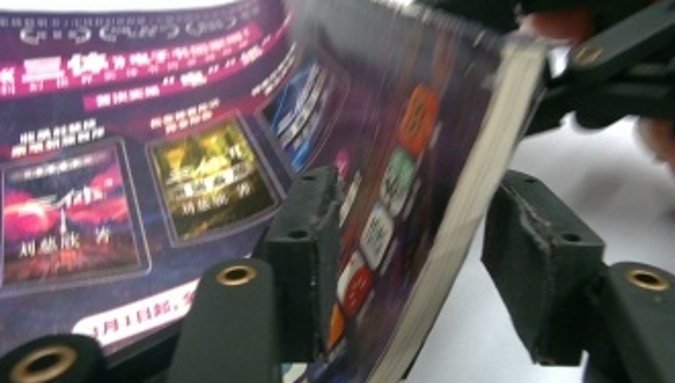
1. Depth check: is the magazine at (142, 138) in front of the point at (23, 244) from the camera's point of view?
1: No 2: Yes
1
2. I'd like the distance from the camera to the point at (31, 37).
1: 39.6 centimetres 2: 23.0 centimetres 3: 13.3 centimetres
2
3. need distance the magazine at (142, 138) to the point at (23, 244)
1: 5.9 centimetres 2: 3.6 centimetres 3: 1.4 centimetres 4: 2.2 centimetres
1
